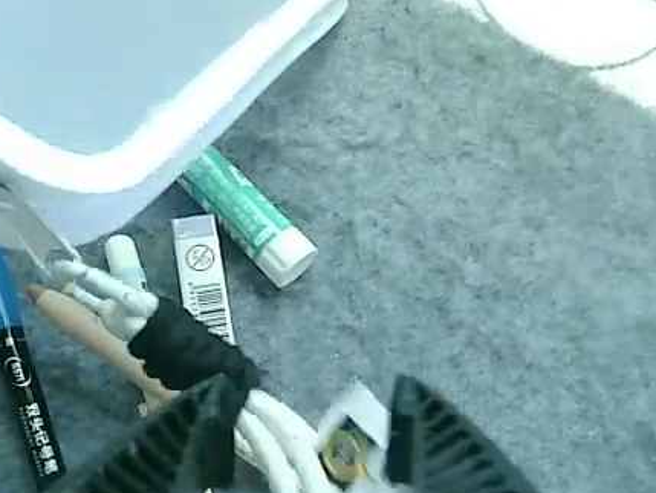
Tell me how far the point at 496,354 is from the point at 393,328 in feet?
0.125

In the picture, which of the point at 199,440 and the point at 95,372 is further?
the point at 95,372

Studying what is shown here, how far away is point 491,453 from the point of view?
0.352 ft

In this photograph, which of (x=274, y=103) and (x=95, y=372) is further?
(x=274, y=103)

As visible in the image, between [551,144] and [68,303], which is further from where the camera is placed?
[551,144]

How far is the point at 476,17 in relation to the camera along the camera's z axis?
0.310 metres

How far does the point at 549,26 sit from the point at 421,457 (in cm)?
25.7

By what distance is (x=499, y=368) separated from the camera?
0.251 m

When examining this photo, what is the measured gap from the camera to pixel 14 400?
0.218 m

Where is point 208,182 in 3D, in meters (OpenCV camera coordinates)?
(-0.043, -0.023, 0.248)

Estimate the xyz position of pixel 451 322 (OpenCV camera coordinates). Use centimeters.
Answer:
(4.5, 2.8, 25.6)

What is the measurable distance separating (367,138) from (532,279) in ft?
0.278

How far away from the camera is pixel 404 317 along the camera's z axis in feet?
0.834

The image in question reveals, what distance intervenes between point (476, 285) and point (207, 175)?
0.108m

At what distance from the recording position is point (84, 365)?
235mm

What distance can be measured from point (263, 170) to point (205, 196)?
0.031 meters

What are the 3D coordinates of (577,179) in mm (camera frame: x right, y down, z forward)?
(100, -27, 285)

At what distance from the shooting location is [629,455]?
0.245 m

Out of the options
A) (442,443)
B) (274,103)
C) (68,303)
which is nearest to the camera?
(442,443)

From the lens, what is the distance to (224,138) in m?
0.275

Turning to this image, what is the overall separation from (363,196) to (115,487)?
0.191 meters

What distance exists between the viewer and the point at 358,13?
30.5cm

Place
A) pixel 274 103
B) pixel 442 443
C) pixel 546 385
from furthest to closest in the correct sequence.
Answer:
pixel 274 103 > pixel 546 385 > pixel 442 443
